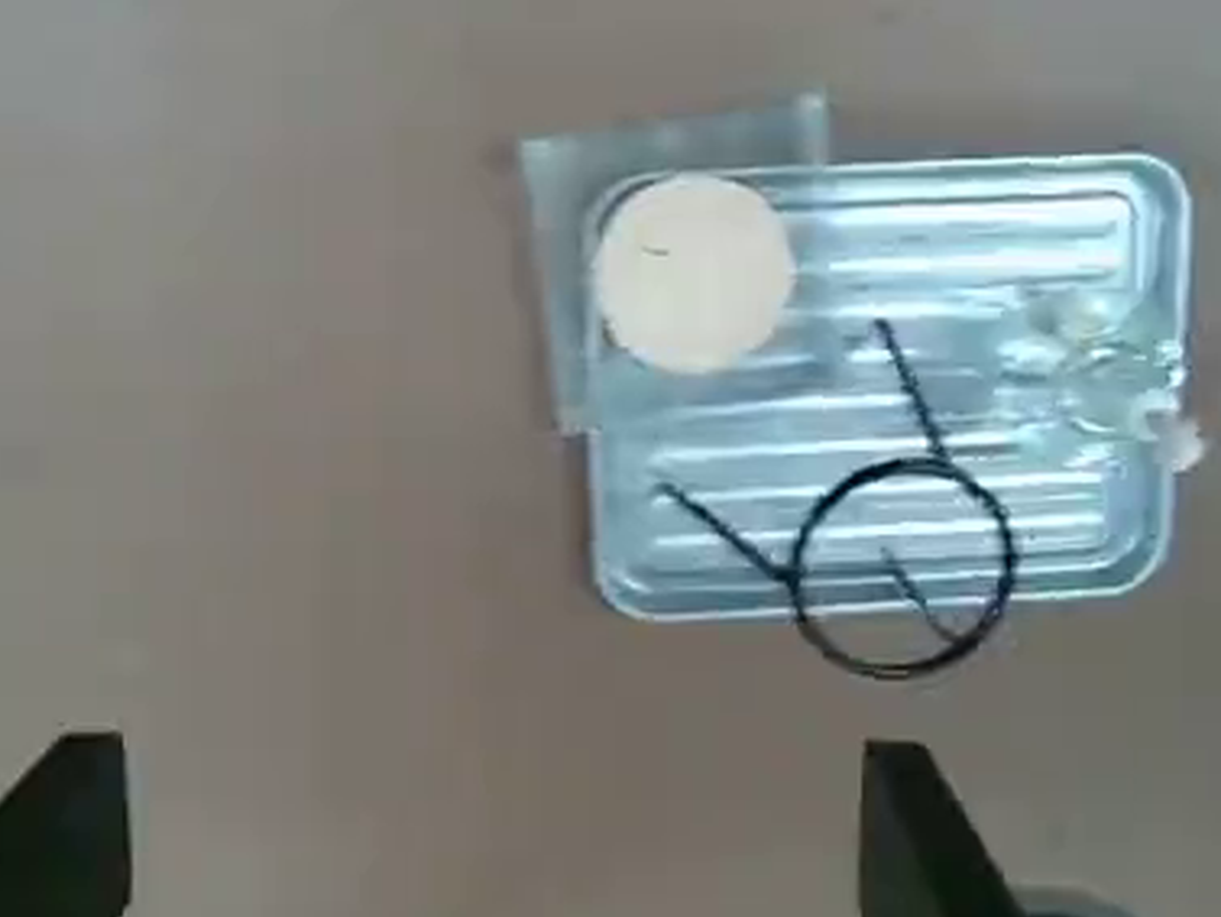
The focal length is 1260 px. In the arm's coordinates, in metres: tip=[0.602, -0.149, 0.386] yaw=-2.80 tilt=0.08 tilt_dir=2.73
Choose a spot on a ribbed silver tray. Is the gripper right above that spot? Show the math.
Ribbed silver tray: pixel (940, 251)
Spot straight below the gripper: (513, 308)
Offset right in the image: about 0.184 m
Offset up in the image: about 0.023 m
Image right, in the arm's axes = (cos(yaw), sin(yaw)) = (cos(-2.80), sin(-2.80)) = (-0.942, -0.335)
Image up, in the arm's axes = (-sin(yaw), cos(yaw)) = (0.335, -0.942)
Move = offset right * image right + offset up * image up = 0.184 * (-0.942, -0.335) + 0.023 * (0.335, -0.942) = (-0.166, -0.083) m
Goal = tip + move = (0.602, -0.149) + (-0.166, -0.083) = (0.436, -0.232) m
Distance to move = sqrt((-0.166)^2 + (-0.083)^2) = 0.186 m
Lined up (within 0.02 m)? 0.186 >= 0.02, so no
